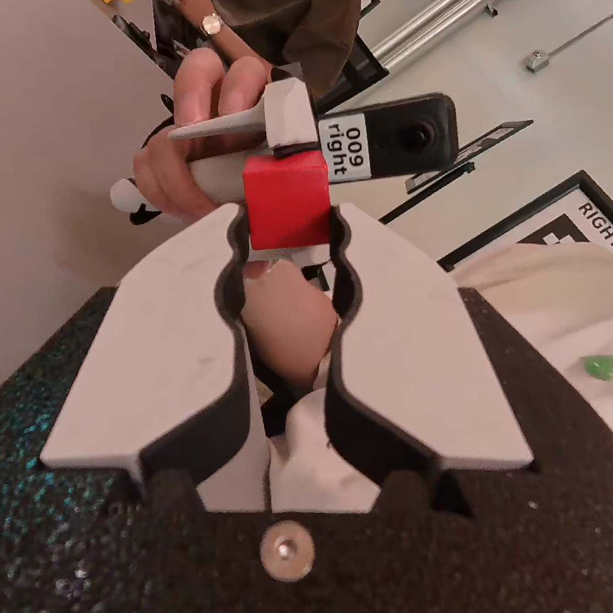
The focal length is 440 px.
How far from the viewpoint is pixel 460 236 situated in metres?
2.921

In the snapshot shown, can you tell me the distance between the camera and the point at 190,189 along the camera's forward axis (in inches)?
8.84

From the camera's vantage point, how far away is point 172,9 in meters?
1.019

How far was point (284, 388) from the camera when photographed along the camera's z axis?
19.16 inches

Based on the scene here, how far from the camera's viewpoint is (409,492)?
0.062m

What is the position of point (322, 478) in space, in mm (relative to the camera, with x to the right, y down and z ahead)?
(9, 112, 317)

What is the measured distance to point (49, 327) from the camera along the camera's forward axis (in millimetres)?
225

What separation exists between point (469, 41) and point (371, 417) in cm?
413.9

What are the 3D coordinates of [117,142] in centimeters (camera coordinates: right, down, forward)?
(-16.5, -14.3, 36.2)

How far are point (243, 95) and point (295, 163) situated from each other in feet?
0.352

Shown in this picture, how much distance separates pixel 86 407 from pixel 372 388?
0.045 m

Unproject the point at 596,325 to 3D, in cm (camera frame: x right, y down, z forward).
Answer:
(20.1, 1.0, 32.4)

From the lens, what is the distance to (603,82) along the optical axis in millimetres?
2737

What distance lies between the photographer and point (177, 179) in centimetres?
22.2

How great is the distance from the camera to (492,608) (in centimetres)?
5.0

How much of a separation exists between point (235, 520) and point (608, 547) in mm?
44
